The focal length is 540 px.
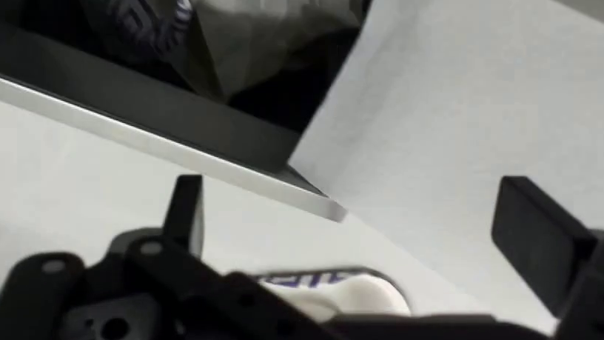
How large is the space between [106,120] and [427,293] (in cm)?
26.6

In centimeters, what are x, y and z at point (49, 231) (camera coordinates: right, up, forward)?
(-18.8, -4.6, 39.2)

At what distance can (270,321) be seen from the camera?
0.088 meters

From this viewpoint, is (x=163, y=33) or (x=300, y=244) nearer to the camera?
(x=300, y=244)

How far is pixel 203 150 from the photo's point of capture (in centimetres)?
35.1

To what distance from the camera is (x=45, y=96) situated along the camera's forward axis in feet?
1.080

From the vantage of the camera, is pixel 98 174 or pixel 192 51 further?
pixel 192 51

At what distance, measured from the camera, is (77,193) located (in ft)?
1.229

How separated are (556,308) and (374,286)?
0.915ft

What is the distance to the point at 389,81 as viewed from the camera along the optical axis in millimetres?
337

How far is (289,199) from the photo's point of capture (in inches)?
14.32

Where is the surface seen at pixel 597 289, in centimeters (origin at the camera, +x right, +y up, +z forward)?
(5.1, -2.0, 10.1)

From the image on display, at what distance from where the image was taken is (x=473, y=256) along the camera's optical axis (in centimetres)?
35.7

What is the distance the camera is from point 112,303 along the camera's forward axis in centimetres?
10.9

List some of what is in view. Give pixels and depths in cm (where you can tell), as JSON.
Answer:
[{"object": "white rectangular paper towel sheet", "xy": [508, 90]}, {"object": "metal-rimmed rectangular bin", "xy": [123, 131], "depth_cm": 34.2}]

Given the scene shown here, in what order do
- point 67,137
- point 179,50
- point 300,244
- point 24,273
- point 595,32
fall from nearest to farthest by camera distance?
point 24,273
point 595,32
point 67,137
point 300,244
point 179,50

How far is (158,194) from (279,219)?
0.286 feet

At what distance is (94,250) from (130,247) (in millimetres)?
316
